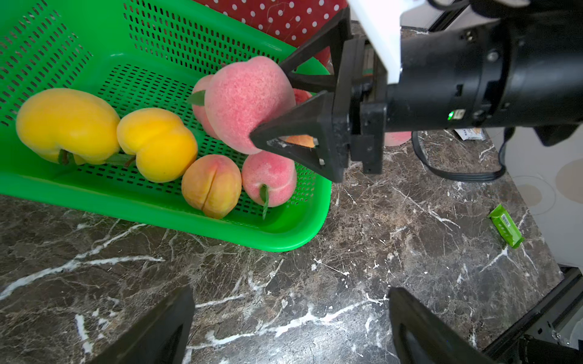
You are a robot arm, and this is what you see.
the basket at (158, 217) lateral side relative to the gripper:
left
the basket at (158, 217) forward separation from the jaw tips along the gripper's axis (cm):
8.7
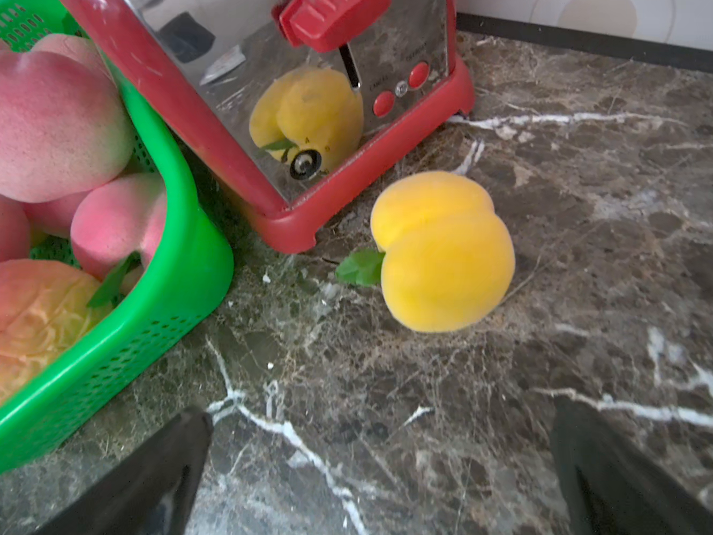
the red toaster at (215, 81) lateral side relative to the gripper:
left
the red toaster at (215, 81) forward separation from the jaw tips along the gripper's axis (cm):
9.1
